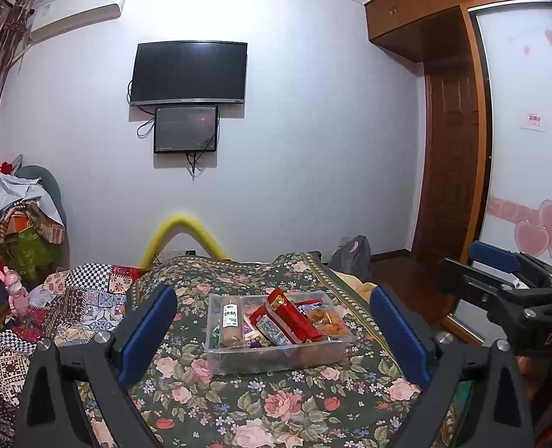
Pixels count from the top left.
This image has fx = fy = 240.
quick check: the spot at (389, 322) or the spot at (233, 60) closer to cam?
Answer:
spot at (389, 322)
Depth reading at the spot at (95, 175)? [m] Round it. Leave out the unit.
Answer:
1.2
Is the bin located at (279, 351) less than 0.2 m from the camera?
Answer:
No.
